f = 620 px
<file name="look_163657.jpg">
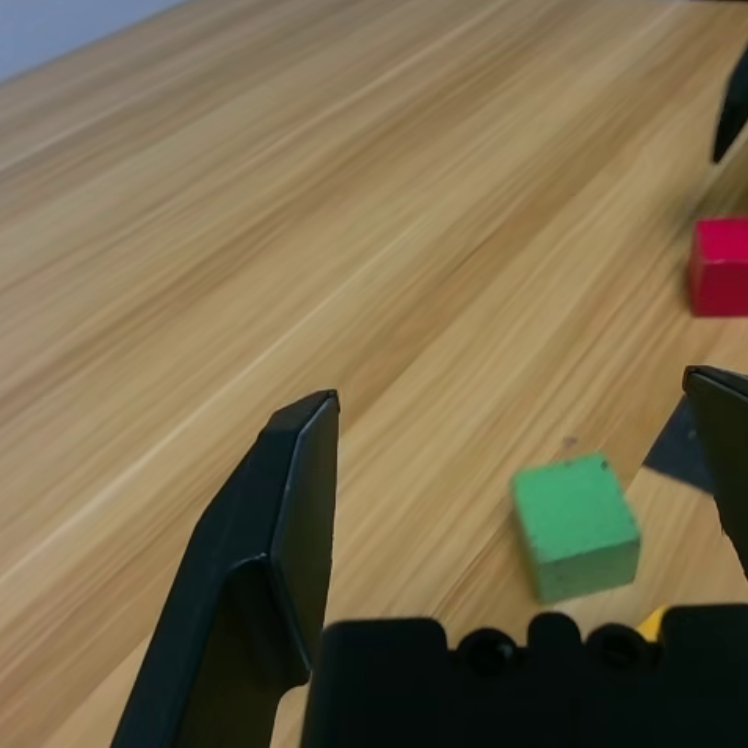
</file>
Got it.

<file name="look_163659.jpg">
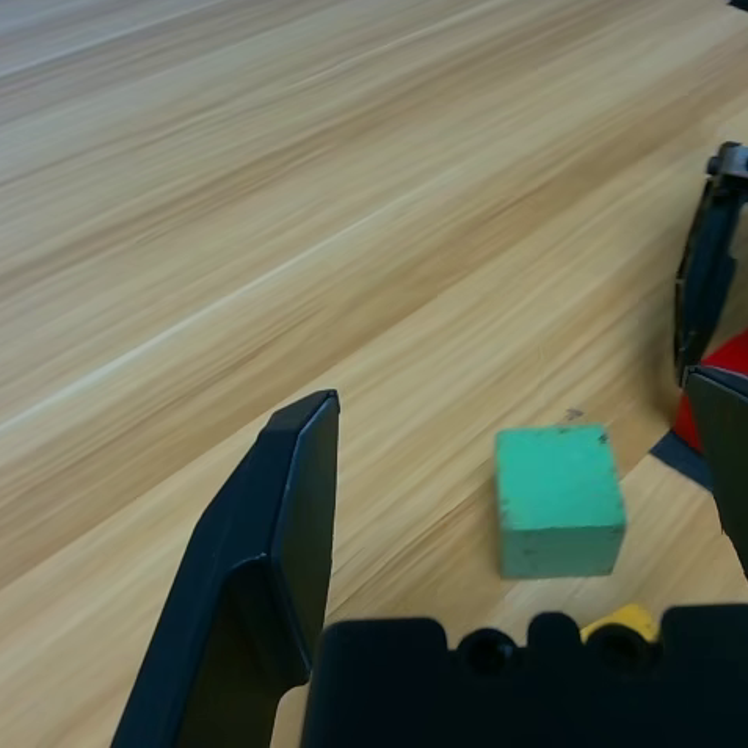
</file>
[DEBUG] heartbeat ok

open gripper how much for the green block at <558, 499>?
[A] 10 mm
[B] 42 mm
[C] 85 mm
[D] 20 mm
B
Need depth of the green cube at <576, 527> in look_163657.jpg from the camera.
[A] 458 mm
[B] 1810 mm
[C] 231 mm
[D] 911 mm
C
